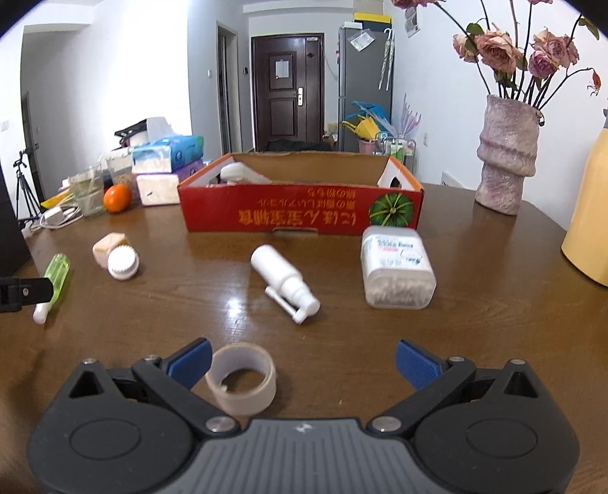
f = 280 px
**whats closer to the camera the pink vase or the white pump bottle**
the white pump bottle

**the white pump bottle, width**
about 37 mm

